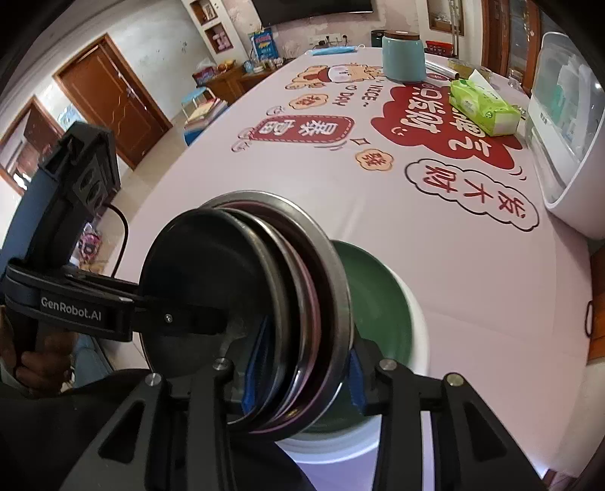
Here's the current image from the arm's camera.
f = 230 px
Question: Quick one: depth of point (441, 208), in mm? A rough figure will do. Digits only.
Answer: 249

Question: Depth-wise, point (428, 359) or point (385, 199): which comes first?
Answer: point (428, 359)

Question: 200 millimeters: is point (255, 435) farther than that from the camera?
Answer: No.

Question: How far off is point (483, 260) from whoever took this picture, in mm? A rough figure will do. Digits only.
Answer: 208

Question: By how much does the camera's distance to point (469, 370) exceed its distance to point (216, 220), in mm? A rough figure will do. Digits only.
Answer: 50

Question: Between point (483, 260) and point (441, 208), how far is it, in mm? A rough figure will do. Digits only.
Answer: 85

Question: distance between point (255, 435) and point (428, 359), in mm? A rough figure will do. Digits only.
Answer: 171

